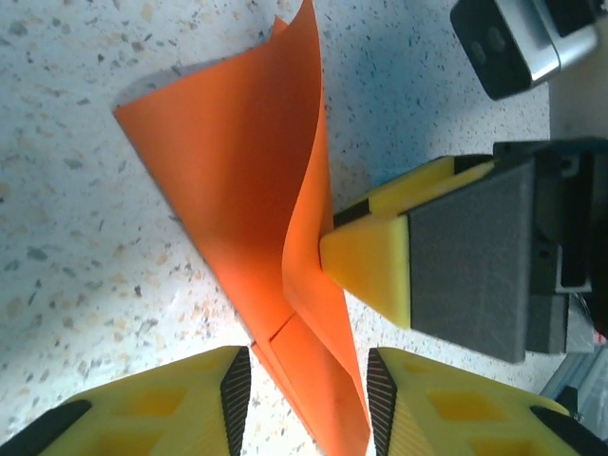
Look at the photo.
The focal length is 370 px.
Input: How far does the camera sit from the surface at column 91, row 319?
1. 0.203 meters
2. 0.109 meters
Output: 2
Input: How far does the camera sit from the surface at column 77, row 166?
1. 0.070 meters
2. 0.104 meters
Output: 2
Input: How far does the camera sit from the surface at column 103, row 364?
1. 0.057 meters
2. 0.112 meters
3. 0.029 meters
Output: 2
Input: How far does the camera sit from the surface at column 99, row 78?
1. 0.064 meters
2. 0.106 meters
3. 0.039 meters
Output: 2
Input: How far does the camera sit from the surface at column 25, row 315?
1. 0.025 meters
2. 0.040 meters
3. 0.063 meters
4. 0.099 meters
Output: 4
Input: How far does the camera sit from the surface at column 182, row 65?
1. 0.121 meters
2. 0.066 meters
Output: 1
